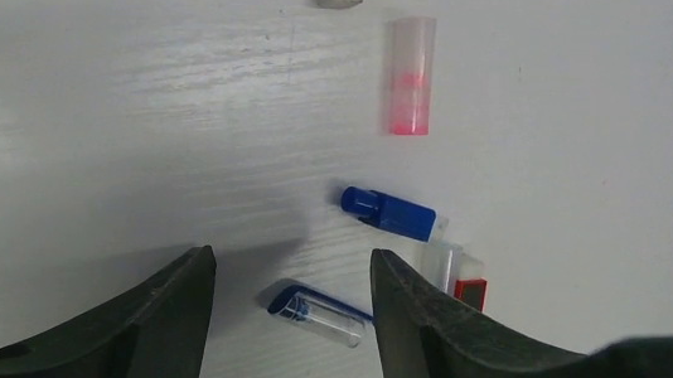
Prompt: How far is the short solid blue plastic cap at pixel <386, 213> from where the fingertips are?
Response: 3.7 cm

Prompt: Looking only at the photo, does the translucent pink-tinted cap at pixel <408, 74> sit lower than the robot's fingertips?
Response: no

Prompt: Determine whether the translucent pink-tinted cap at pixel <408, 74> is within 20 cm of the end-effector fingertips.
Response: yes

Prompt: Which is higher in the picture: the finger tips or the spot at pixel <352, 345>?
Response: the finger tips

